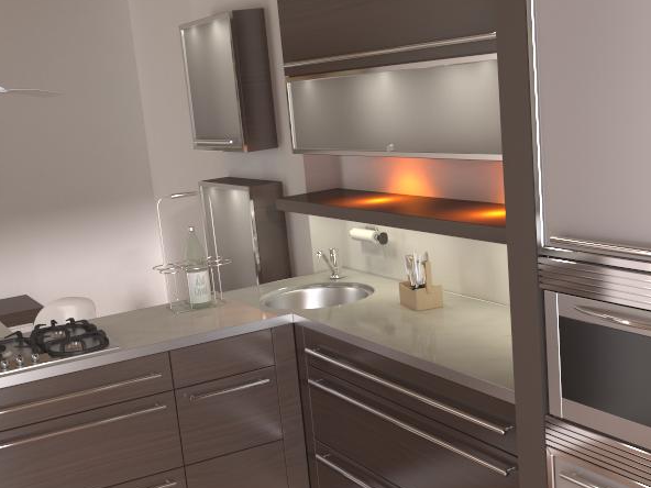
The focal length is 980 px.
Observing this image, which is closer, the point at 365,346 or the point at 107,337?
the point at 365,346

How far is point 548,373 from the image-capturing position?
2.33m

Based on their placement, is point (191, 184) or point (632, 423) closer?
point (632, 423)

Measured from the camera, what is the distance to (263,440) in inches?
140

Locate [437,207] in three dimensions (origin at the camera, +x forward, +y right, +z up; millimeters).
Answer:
(3393, 378, 124)

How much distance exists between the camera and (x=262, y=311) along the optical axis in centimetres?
364

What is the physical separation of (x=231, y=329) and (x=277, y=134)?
120cm

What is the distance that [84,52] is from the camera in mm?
6096

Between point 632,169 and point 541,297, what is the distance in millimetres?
419

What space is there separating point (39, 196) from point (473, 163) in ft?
11.4

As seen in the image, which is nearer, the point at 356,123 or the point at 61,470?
the point at 61,470

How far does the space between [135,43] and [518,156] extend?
438 centimetres

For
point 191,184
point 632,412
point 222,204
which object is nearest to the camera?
point 632,412

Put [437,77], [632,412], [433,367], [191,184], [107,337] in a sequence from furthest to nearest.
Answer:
[191,184] → [107,337] → [437,77] → [433,367] → [632,412]

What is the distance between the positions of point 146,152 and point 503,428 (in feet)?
14.1

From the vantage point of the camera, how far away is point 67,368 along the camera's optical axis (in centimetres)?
317

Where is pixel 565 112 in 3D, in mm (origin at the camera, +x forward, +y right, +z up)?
(2155, 509, 278)

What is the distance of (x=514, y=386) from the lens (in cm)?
255

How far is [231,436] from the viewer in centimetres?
349

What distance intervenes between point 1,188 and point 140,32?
130cm

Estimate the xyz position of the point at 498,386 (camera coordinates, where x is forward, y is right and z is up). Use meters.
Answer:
(2.56, 0.45, -0.37)

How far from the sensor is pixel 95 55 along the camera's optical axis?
6.13m

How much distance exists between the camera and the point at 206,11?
480 cm
